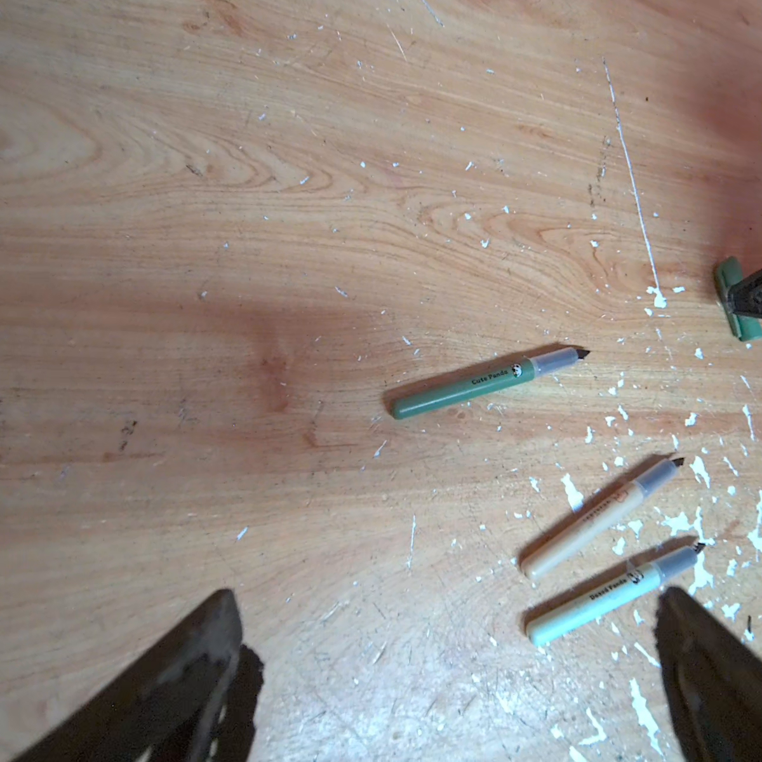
Q1. right or left: the dark green pen @ column 486, row 386 position relative to gripper in the photo?
A1. right

Q2. What horizontal direction, left or right, takes the pale mint pen @ column 611, row 597 to the dark green pen @ column 486, row 386 in this picture?
A2. left

Q3. In this view, are the fingertips located to the left of the beige pen @ column 597, row 521? Reply YES or NO.
A3. YES

Q4. Looking at the picture, is the beige pen @ column 597, row 521 down or up from the dark green pen @ column 486, row 386? Just say which.
A4. down

Q5. If the robot picked up the pale mint pen @ column 611, row 597, which way would it have to carry it in the image to reach the dark green pen @ column 486, row 386, down or up?
A5. up

